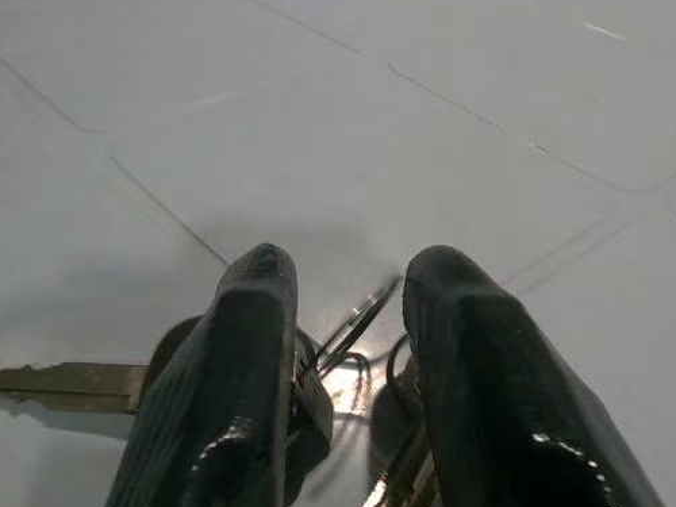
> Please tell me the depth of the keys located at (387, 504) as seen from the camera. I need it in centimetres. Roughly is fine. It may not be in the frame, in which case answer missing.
Around 10cm.
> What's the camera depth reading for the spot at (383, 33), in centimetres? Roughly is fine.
Around 23cm.
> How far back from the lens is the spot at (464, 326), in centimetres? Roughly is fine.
Around 8cm.
